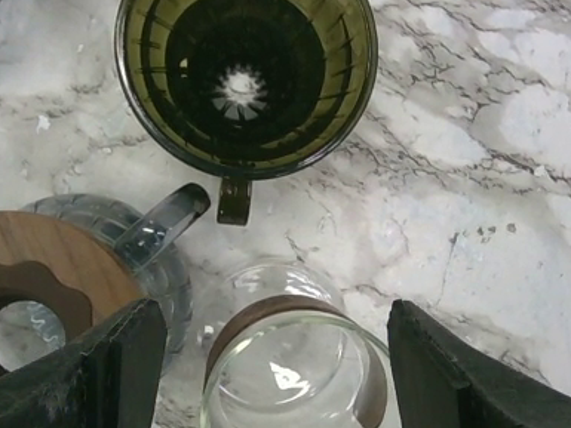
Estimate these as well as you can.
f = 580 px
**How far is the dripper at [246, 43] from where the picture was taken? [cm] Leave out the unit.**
30

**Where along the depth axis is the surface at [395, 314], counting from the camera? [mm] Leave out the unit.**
139

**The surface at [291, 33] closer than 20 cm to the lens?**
no

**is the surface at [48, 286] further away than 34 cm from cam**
no

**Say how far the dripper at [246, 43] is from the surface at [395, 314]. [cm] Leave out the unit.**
20

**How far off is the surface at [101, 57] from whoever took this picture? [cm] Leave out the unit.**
31

